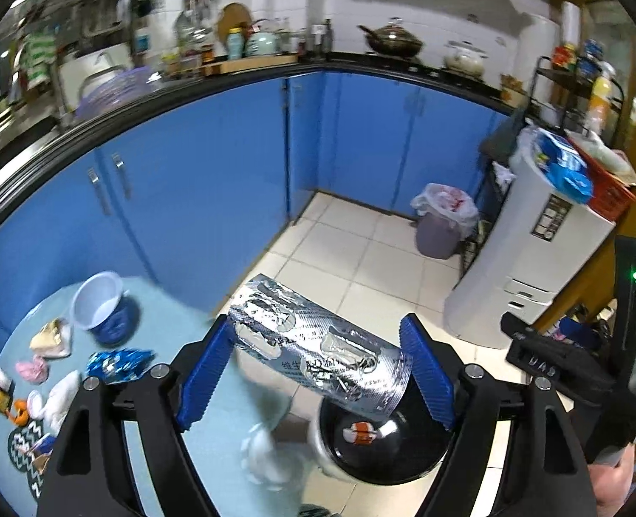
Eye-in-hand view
Guess how far pixel [443, 141] is from the lens. No need to be exact.
=> Around 1.05 m
Compared with pixel [237, 267], is pixel [183, 404] farther from the camera? True or false?
=> False
Judge whether pixel [360, 235] lies more than 2.1 m away from the camera. True or false?
=> False
